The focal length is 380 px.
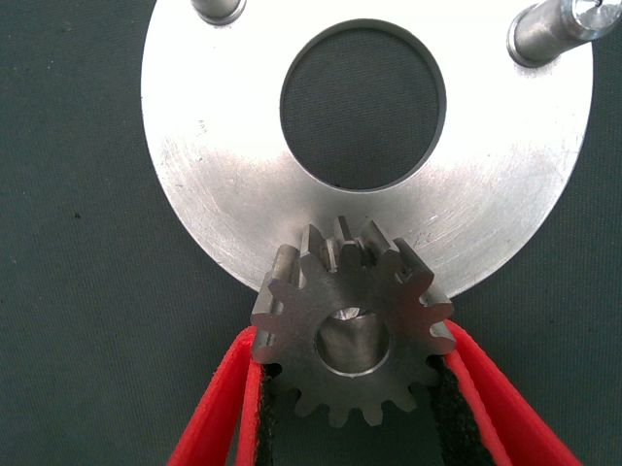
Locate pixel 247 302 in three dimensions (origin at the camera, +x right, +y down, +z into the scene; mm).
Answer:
(-24, 23, 138)

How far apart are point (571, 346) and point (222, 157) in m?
0.147

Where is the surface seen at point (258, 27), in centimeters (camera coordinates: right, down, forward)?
(-1.7, -6.5, 11.3)

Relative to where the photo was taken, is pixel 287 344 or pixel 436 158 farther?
pixel 436 158

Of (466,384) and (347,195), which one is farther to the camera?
(347,195)

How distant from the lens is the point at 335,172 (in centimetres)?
12.7

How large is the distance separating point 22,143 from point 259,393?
0.125 meters

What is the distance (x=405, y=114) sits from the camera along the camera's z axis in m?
0.124

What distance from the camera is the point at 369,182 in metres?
0.128

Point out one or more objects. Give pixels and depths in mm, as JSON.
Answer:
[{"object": "round silver disc", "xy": [215, 194], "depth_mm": 126}]

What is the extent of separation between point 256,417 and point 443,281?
89 millimetres

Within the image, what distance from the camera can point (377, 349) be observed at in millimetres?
78

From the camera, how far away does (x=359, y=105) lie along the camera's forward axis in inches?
4.85

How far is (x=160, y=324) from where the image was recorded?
0.142 metres

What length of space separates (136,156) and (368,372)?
10.4cm

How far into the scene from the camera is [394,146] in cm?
12.6

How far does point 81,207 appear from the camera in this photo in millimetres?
133

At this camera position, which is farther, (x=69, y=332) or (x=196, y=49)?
(x=69, y=332)
